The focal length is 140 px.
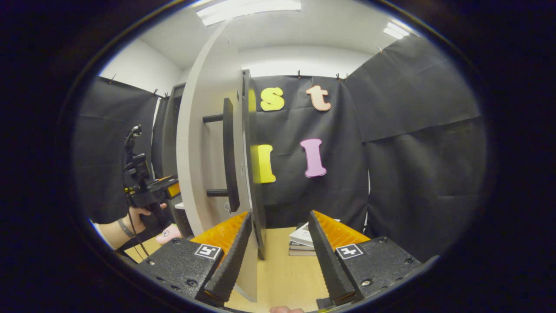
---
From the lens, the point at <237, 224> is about 119 mm away.
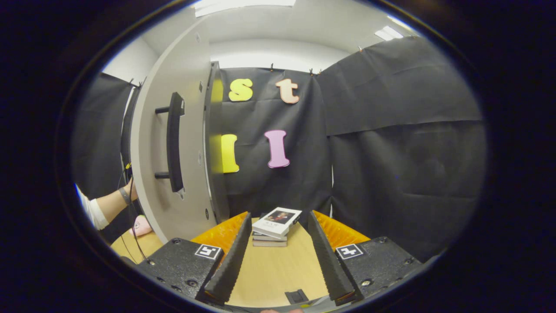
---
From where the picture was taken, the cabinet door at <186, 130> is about 266 mm away.
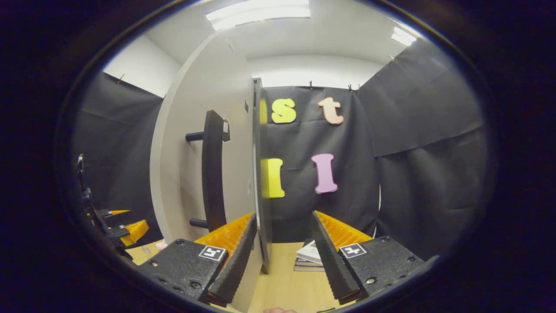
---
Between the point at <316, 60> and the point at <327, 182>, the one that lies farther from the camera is the point at <316, 60>.
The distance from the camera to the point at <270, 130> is 954 mm.
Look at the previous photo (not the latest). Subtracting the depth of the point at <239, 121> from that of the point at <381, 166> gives -346 mm.
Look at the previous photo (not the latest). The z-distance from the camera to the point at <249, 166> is 922 mm.
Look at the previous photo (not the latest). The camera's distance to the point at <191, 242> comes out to 66 mm.
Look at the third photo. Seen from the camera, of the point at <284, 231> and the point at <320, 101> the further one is the point at <320, 101>.
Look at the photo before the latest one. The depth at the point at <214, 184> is 435 mm.
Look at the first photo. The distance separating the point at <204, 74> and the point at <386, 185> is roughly 958 mm.
